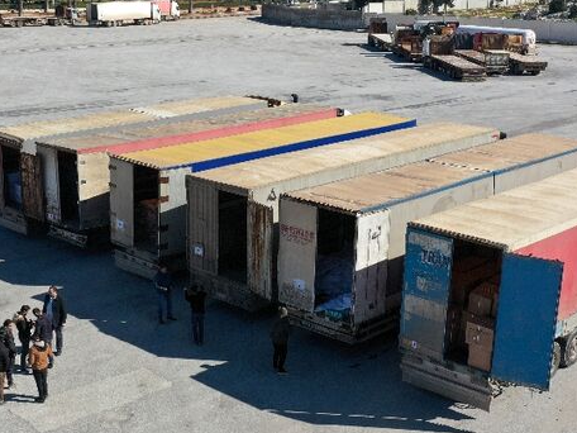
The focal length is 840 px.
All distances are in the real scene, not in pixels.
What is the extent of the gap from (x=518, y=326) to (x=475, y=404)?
6.05ft

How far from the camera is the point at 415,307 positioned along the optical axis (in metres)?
15.0

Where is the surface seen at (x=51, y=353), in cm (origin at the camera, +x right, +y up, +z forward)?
(-429, -249, 1493)

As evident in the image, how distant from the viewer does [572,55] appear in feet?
237

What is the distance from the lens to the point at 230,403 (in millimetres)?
15007

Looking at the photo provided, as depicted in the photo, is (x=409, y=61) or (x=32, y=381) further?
(x=409, y=61)

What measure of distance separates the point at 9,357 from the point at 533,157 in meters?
13.8

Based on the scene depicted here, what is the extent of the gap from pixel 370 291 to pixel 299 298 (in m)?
1.50

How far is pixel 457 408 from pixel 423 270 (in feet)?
8.31

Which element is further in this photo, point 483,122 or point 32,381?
point 483,122

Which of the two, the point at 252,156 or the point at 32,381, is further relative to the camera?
the point at 252,156

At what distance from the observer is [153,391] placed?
1532 cm

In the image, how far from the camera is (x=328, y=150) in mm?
21703

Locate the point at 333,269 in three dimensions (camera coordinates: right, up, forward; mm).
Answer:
(963, -1140, 18385)

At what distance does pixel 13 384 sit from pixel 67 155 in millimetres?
8054

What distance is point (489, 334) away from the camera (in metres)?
14.3

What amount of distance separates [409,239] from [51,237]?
41.2 ft

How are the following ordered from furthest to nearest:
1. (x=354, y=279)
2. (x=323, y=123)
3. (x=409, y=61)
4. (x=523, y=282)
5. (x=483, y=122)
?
(x=409, y=61) > (x=483, y=122) > (x=323, y=123) > (x=354, y=279) > (x=523, y=282)

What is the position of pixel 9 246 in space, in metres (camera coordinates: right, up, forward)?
(-7.89, -0.85, 23.23)

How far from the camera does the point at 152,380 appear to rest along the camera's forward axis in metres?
15.8

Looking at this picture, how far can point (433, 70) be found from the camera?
61838 millimetres

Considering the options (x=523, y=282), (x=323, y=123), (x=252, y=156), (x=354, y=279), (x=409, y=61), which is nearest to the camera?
(x=523, y=282)

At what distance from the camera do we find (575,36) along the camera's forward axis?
80.6 m
